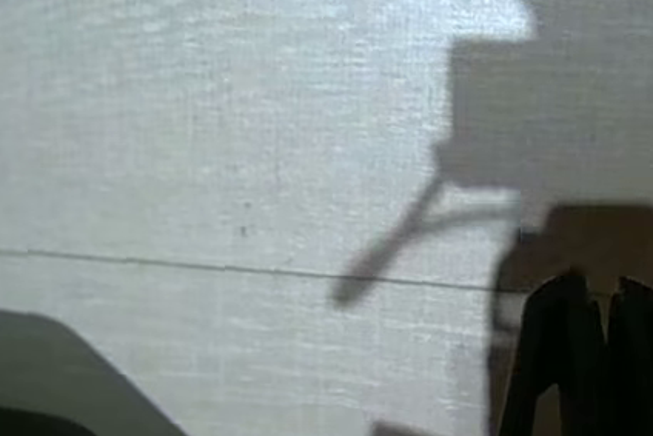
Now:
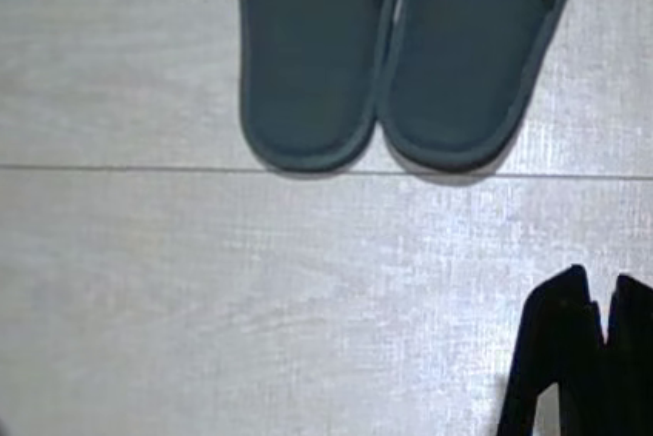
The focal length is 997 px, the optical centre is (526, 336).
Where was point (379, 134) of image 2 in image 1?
out of view
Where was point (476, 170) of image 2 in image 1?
out of view
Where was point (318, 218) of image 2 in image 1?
out of view
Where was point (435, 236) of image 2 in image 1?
out of view
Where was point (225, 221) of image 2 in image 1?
out of view
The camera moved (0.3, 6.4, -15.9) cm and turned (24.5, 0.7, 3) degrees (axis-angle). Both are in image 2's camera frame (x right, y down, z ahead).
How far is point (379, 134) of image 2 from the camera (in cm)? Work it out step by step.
In image 1: out of view, so can't triangulate
Depth ≈ 58.0 cm
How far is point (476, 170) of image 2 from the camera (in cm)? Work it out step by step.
In image 1: out of view, so can't triangulate
Depth ≈ 57.9 cm
